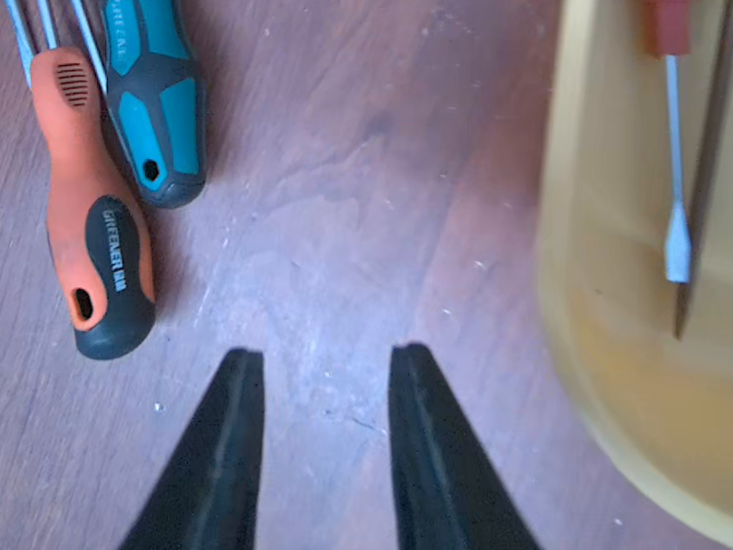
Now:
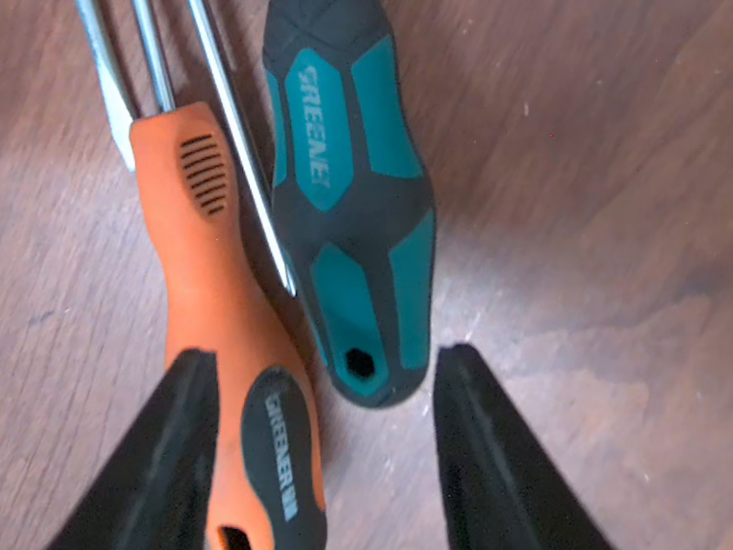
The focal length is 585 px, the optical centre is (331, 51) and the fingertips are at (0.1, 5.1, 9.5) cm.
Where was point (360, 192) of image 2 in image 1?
[143, 62]
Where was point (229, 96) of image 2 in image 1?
[93, 42]
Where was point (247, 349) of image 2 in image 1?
[94, 184]
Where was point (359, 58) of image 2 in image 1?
out of view
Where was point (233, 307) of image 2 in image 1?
[88, 160]
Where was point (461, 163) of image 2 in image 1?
[234, 71]
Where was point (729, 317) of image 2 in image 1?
[396, 146]
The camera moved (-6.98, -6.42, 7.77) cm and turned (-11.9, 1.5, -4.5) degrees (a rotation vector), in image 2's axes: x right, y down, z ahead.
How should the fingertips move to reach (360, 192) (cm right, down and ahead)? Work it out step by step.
In image 1: (143, 62)
Lens distortion: small
Corrected for the turn = (143, 62) rotated by (11.9, -1.5, 4.5) degrees = (126, -77)
Parallax in y = -77 - 192 = -269 px
Pixels from centre = -77 - 51 = -128 px
Depth = (focal length * move down - pixels from centre * move ahead) / parallax = (585 * (-6.42) - (-128) * 7.77) / (-269) = (-3755.7 - (-994.56)) / (-269) = -2761.14 / (-269) = 10.3 cm
Right of the camera ≈ 0.5 cm
Down from the camera ≈ 2.3 cm
From the fingertips = (right, down, depth) - fingertips = (0.5, 2.3, 10.3) - (0.1, 5.1, 9.5) = (0.4, -2.8, 0.8) cm
Would closing now pinch that exact spot? no
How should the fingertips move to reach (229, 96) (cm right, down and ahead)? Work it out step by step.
In image 1: (93, 42)
Lens distortion: small
Corrected for the turn = (93, 42) rotated by (11.9, -1.5, 4.5) degrees = (74, -103)
Parallax in y = -103 - 96 = -199 px
Pixels from centre = -103 - 51 = -154 px
Depth = (focal length * move down - pixels from centre * move ahead) / parallax = (585 * (-6.42) - (-154) * 7.77) / (-199) = (-3755.7 - (-1196.58)) / (-199) = -2559.12 / (-199) = 12.9 cm
Right of the camera = (x - centre x) * depth / focal length = (229 - 331) * 12.9 / 585 = -2.2 cm
Down from the camera = (y - centre y) * depth / focal length = (96 - 51) * 12.9 / 585 = 1.0 cm
From the fingertips = (right, down, depth) - fingertips = (-2.2, 1.0, 12.9) - (0.1, 5.1, 9.5) = (-2.3, -4.1, 3.4) cm
Would closing now pinch that exact spot? no
